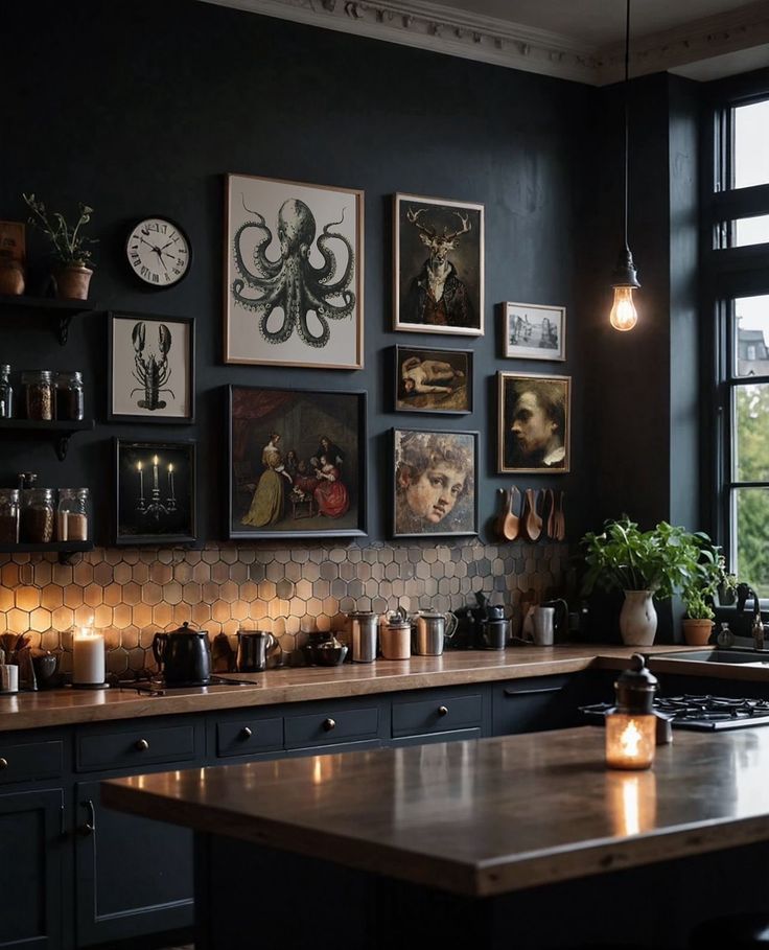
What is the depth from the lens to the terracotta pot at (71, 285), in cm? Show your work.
Opposite edges: (54, 276), (92, 276)
Actual span parallel to the image plane ≈ 14.1 cm
Span in the image = 92 - 54 = 38 px
Focal length ≈ 1410 px
Depth = focal length * actual span / span in the image = 1410 * 14.1 / 38 = 523.2 cm
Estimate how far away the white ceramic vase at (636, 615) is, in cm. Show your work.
Opposite edges: (638, 590), (638, 647)
Actual span parallel to the image plane ≈ 26.8 cm
Span in the image = 647 - 590 = 57 px
Depth = focal length * actual span / span in the image = 1410 * 26.8 / 57 = 662.9 cm
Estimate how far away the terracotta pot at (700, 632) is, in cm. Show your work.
Opposite edges: (683, 632), (712, 632)
Actual span parallel to the image plane ≈ 13.7 cm
Span in the image = 712 - 683 = 29 px
Depth = focal length * actual span / span in the image = 1410 * 13.7 / 29 = 666.1 cm
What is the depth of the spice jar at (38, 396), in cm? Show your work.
Opposite edges: (36, 370), (41, 422)
Actual span parallel to the image plane ≈ 18.9 cm
Span in the image = sqrt((41 - 36)^2 + (422 - 370)^2) = 52 px
Depth = focal length * actual span / span in the image = 1410 * 18.9 / 52 = 512.5 cm
